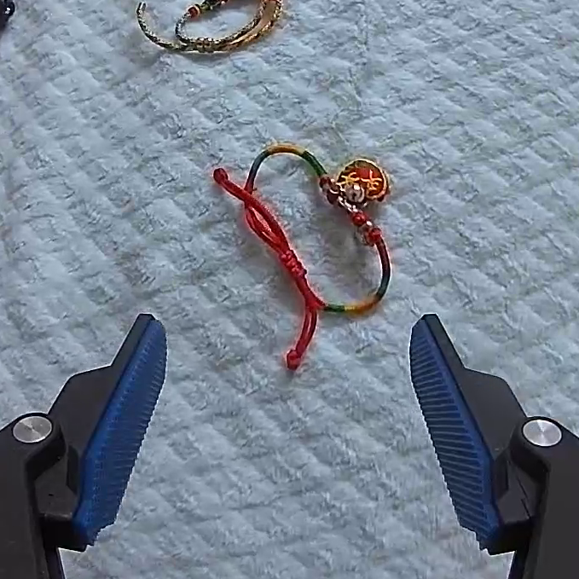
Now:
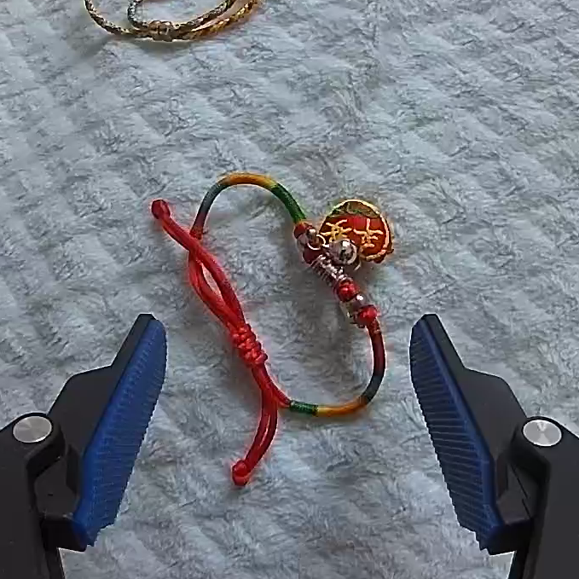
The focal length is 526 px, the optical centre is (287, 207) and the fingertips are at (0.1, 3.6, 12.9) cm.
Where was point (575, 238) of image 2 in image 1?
[523, 178]
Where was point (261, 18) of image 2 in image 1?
[281, 32]
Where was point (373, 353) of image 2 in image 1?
[381, 264]
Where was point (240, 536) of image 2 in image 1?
[295, 412]
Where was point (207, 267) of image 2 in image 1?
[259, 211]
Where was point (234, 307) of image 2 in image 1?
[281, 237]
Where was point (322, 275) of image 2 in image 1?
[341, 211]
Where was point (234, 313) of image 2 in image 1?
[281, 241]
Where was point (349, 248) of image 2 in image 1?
[358, 191]
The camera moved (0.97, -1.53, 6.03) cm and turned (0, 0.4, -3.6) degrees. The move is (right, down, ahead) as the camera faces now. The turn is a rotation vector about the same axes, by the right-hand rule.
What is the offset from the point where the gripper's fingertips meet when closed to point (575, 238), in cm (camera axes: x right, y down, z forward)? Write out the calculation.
In image 1: (523, 178)
Lens distortion: too large to triangulate
Depth by eye ≈ 14.2 cm
Right of the camera ≈ 8.7 cm
Down from the camera ≈ 0.9 cm
Offset = (right, down, depth) − fingertips = (8.7, 0.9, 14.2) − (0.1, 3.6, 12.9) = (8.6, -2.7, 1.3) cm
Would closing now pinch that exact spot? no
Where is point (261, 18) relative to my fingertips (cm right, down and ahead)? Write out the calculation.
In image 1: (281, 32)
Lens distortion: small
Without the rotation = (281, 32) rotated by (0, -0.4, 3.6) degrees = (288, 32)
Disparity in x = 288 − 261 = 27 px
Pixels from centre = 288 − 287 = 1 px
Depth = (focal length × move right − pixels from centre × move ahead) ÷ disparity = (526 × 0.97 − 1 × 6.03) ÷ 27 = (510.22 − 6.03) ÷ 27 = 504.19 ÷ 27 = 18.7 cm
Right of the camera ≈ -1.0 cm
Down from the camera ≈ -7.0 cm
Offset = (right, down, depth) − fingertips = (-1.0, -7.0, 18.7) − (0.1, 3.6, 12.9) = (-1.1, -10.6, 5.8) cm
Would closing now pinch that exact spot? no
